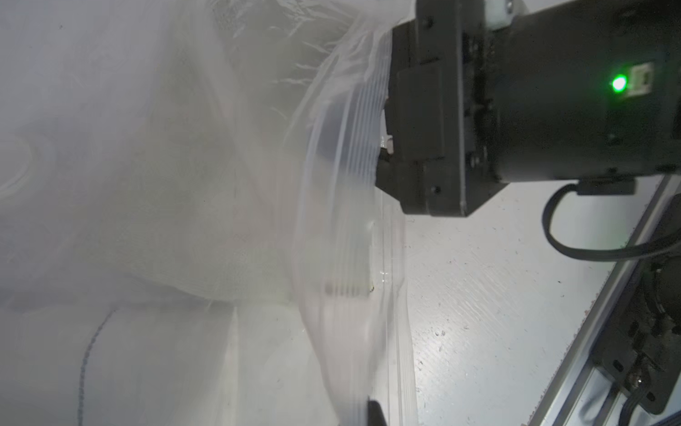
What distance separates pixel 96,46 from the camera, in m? ~0.233 metres.
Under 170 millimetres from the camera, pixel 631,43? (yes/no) Yes.
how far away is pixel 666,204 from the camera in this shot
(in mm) ~291 millimetres.
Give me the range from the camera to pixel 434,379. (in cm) ~23.0 centimetres.
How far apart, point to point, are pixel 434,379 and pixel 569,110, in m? ~0.199 metres.
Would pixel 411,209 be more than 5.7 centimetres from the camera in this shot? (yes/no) Yes.
